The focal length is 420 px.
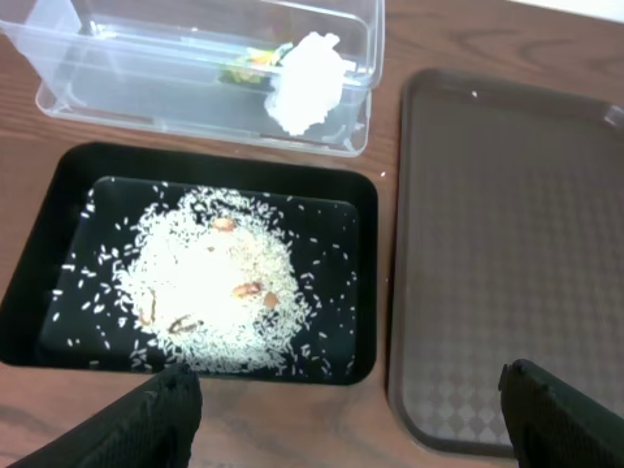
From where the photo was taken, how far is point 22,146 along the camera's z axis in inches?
16.56

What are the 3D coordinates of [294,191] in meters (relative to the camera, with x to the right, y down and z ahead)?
(-0.016, -0.040, 0.408)

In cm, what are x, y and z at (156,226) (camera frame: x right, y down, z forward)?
(-13.8, -0.6, 38.9)

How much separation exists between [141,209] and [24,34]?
0.160 meters

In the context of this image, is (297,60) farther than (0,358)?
Yes

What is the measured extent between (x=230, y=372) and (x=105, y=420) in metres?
0.287

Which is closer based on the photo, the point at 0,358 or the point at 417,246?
the point at 0,358

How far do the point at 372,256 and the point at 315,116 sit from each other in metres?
0.147

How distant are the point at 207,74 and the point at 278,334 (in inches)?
8.99

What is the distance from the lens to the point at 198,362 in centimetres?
34.3

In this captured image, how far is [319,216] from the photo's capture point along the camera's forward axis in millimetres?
406

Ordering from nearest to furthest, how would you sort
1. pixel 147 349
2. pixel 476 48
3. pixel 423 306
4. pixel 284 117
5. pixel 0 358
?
pixel 0 358
pixel 147 349
pixel 423 306
pixel 284 117
pixel 476 48

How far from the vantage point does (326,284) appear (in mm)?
378

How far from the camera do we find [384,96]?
479mm

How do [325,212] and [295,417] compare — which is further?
[325,212]

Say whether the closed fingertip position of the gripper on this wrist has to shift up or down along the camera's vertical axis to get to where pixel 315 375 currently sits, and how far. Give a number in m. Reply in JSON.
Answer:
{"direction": "down", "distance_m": 0.081}

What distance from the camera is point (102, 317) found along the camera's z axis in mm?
353

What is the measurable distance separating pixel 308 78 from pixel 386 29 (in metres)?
0.235

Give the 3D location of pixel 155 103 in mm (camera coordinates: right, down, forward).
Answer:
(-147, -123, 411)

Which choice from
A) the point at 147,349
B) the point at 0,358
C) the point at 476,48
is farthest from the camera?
the point at 476,48

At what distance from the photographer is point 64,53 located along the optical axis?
1.195ft

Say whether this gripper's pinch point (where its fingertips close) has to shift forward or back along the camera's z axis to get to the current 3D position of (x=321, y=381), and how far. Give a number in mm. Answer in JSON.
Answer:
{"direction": "forward", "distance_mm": 248}

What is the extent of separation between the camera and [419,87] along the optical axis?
484 mm

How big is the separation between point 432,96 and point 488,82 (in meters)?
0.072

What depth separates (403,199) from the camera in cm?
41.9

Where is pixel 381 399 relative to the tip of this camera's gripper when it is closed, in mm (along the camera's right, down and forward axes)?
(50, 102, 248)

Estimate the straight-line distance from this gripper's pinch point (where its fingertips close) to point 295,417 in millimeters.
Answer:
264
